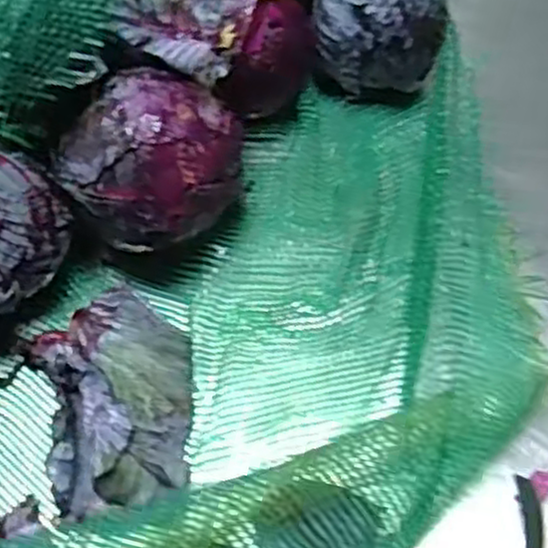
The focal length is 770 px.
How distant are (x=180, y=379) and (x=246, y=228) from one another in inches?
5.18

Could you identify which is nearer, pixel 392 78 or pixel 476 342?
pixel 476 342

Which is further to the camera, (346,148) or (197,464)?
(346,148)

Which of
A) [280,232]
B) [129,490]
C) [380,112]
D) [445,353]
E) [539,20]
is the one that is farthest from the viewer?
[539,20]

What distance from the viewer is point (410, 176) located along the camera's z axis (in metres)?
0.614

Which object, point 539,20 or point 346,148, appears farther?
point 539,20

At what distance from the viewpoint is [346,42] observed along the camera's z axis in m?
0.610

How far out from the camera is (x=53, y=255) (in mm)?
526

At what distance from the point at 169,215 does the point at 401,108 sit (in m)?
0.244

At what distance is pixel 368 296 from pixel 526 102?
245mm

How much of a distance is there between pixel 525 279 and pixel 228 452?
0.812 feet

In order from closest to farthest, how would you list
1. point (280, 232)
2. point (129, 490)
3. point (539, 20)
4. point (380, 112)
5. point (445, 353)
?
point (129, 490), point (445, 353), point (280, 232), point (380, 112), point (539, 20)

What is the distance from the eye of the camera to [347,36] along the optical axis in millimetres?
607

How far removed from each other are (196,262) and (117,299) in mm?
68

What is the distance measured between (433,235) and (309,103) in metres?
0.161

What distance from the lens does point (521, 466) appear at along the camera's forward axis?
0.498m

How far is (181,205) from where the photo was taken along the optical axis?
50.8 centimetres

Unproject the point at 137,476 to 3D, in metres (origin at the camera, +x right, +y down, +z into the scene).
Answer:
(-0.084, 0.125, 0.470)

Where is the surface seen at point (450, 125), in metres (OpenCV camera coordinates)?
(0.133, -0.112, 0.590)

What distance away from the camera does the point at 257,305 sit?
568mm

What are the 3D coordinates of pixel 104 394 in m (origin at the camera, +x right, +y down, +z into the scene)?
(-0.110, 0.077, 0.494)

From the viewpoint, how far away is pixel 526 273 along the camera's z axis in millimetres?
565

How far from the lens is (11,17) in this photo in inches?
18.20
